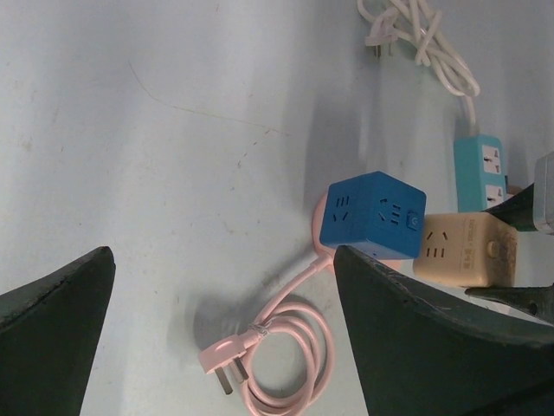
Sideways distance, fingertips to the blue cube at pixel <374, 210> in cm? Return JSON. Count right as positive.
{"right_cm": 11.4}
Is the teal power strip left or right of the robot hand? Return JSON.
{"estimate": "right"}
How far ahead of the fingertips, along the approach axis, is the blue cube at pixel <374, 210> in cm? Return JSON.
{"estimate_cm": 10.0}
